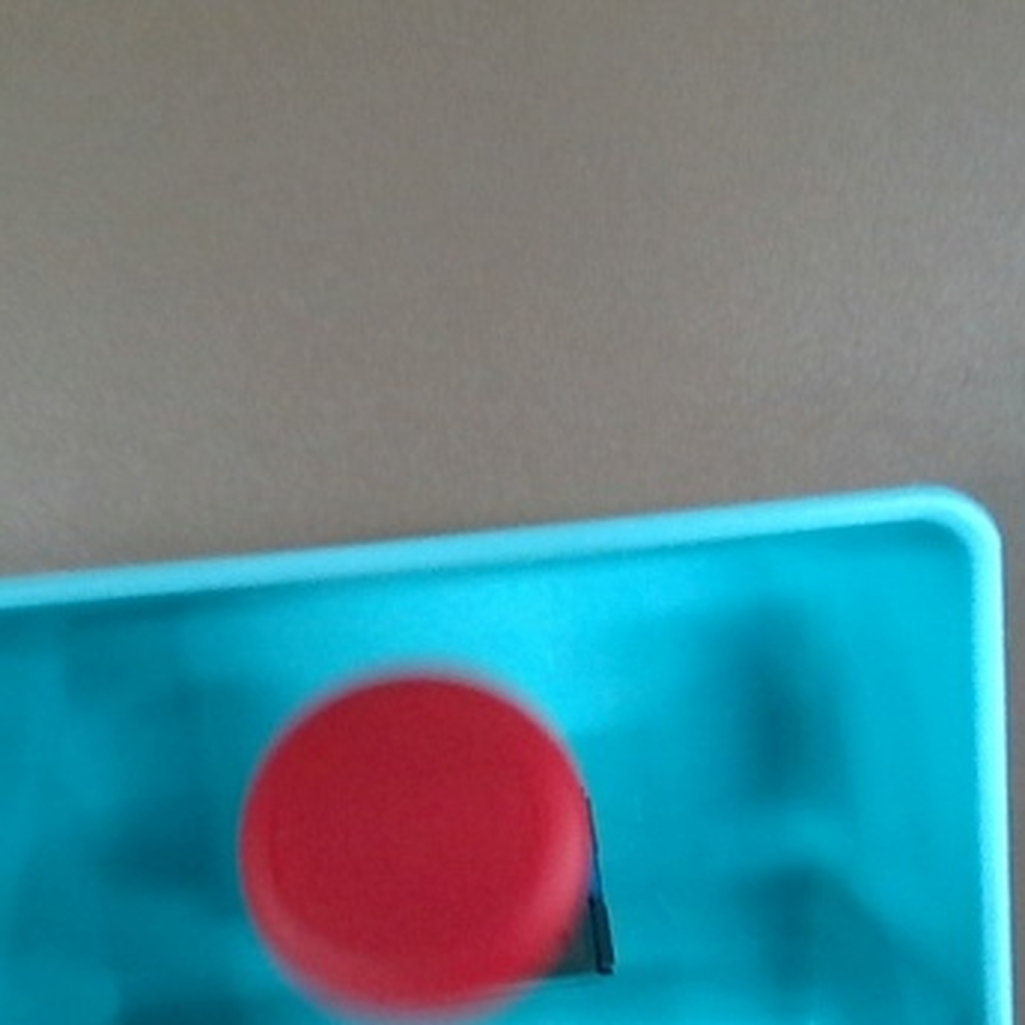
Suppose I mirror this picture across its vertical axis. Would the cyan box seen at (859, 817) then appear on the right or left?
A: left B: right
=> A
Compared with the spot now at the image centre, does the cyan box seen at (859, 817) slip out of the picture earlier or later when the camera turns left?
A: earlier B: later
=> A
